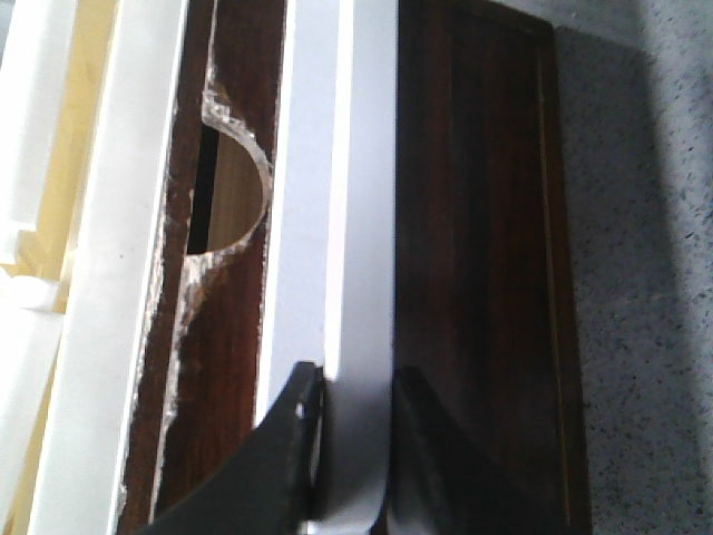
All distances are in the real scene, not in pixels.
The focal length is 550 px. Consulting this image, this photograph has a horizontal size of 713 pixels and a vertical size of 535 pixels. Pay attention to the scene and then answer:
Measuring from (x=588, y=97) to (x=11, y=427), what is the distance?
30.9cm

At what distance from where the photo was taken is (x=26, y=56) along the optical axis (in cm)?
23.5

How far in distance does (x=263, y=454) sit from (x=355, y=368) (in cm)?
2.8

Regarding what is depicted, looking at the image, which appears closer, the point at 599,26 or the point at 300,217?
the point at 300,217

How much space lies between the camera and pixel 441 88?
0.295 m

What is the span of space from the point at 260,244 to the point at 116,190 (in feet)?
0.299

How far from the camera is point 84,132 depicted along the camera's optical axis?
0.237 metres

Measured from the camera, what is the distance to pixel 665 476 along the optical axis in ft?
0.755

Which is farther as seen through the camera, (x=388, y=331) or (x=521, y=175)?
(x=521, y=175)

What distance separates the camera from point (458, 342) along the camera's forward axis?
0.858 ft

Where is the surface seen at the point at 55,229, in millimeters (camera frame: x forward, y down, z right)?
(226, -7, -123)

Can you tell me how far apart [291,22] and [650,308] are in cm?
20.4

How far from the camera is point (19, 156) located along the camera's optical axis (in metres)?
0.222

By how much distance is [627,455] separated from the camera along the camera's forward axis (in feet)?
0.816

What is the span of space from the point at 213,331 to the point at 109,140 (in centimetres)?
9.5

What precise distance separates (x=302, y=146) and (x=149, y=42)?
0.162m

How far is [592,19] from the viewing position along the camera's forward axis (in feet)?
1.012

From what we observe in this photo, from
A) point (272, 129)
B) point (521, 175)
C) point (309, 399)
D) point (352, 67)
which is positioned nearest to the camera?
point (309, 399)

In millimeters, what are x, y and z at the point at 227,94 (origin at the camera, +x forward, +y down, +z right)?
(209, -57, -49)

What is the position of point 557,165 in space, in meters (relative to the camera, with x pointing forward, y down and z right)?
(0.308, -0.044, 0.112)

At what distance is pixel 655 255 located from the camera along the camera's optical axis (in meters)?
0.250

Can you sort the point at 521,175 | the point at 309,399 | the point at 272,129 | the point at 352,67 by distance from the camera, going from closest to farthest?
the point at 309,399 → the point at 352,67 → the point at 272,129 → the point at 521,175

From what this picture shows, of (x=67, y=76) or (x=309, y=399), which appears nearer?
(x=309, y=399)
